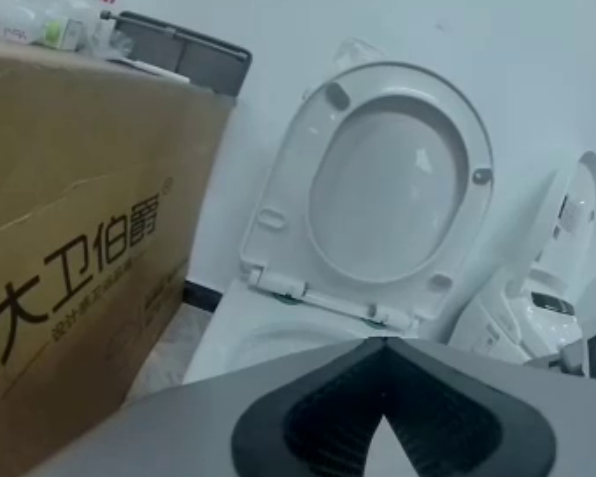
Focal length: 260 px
> Find the distance between the lid at (381, 186) and the camera. Measure in centimetres.
38.6 cm
> the depth at the surface at (556, 291) (centimetres)?
61.7 cm
> Compare the surface at (212, 284) with the surface at (142, 279): which one is closer to the camera?
the surface at (142, 279)
> Is the surface at (589, 297) at a shallower depth than the surface at (263, 25)? True or false?
false
> Please compare the surface at (537, 258) and the surface at (155, 56) and say which is nearer to the camera.
the surface at (155, 56)
> Let me check the distance from the lid at (381, 186) to the surface at (263, 25). Measure in centimetres.
51.6 cm
